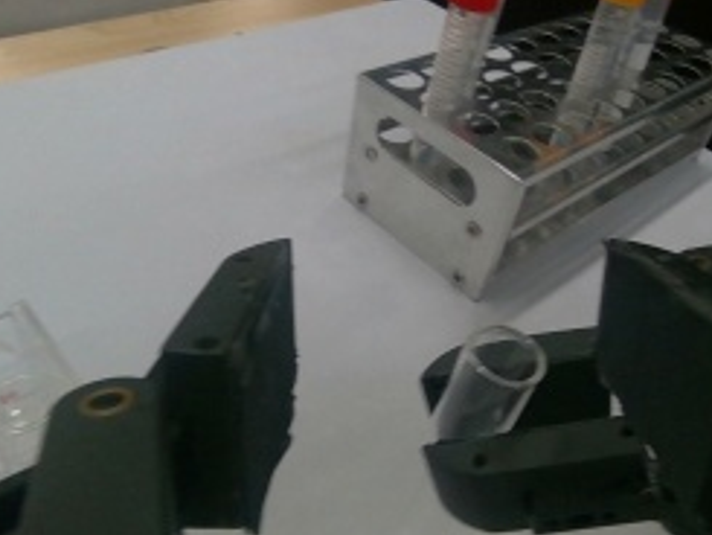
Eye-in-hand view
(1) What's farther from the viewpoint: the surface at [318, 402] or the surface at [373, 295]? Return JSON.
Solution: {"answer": "surface at [373, 295]"}
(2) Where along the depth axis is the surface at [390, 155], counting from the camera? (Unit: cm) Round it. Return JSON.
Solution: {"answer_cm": 31}
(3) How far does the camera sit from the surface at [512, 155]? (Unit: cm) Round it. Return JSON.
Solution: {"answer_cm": 27}
